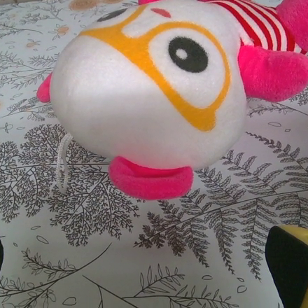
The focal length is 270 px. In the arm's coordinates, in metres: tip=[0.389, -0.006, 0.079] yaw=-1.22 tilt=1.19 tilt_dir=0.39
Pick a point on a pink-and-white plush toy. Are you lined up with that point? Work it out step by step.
Pink-and-white plush toy: pixel (167, 84)
Going straight down, the gripper lands at: (145, 287)
Error right in the picture ≈ 0.018 m
Error up in the picture ≈ 0.065 m
Picture right, in the arm's axes = (cos(yaw), sin(yaw)) = (cos(-1.22), sin(-1.22)) = (0.344, -0.939)
Picture up, in the arm's axes = (-sin(yaw), cos(yaw)) = (0.939, 0.344)
Move = error right × picture right + error up × picture up = 0.018 × (0.344, -0.939) + 0.065 × (0.939, 0.344) = (0.067, 0.005) m
Goal = tip + move = (0.389, -0.006) + (0.067, 0.005) = (0.456, -0.001) m
Length of the move = √(0.067² + 0.005²) = 0.067 m
Lined up (within 0.02 m)? 0.067 ≥ 0.02, so no
